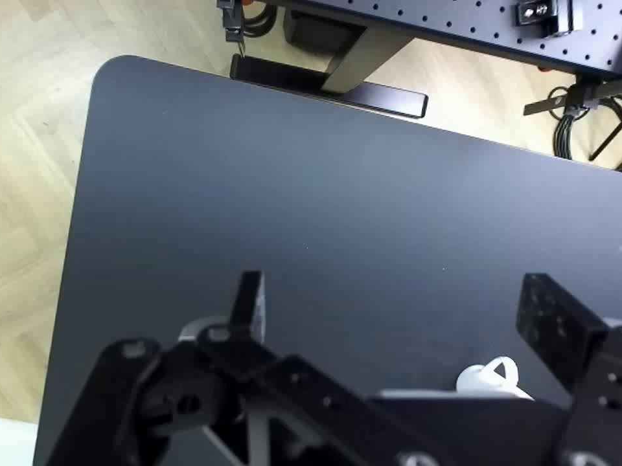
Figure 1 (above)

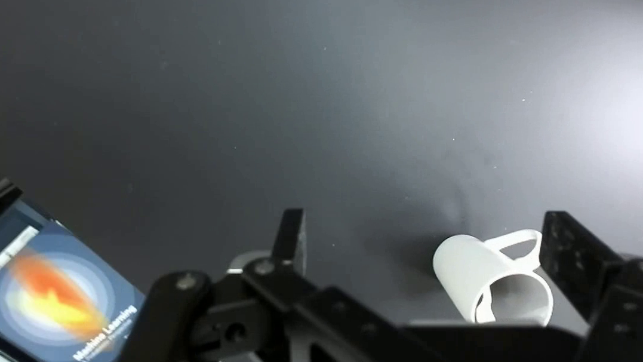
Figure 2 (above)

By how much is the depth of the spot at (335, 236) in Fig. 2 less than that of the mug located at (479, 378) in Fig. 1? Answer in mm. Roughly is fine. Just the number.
226
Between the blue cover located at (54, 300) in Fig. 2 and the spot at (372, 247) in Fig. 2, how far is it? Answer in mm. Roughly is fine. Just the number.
532
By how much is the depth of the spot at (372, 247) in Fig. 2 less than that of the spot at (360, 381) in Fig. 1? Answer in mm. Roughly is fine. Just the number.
255
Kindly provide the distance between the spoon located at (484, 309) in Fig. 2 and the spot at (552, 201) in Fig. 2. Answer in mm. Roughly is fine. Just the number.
185
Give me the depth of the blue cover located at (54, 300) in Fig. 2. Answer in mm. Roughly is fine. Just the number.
720
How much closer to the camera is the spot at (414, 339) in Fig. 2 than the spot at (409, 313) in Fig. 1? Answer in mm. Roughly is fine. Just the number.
689
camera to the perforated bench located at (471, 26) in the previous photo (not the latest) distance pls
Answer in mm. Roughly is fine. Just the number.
582
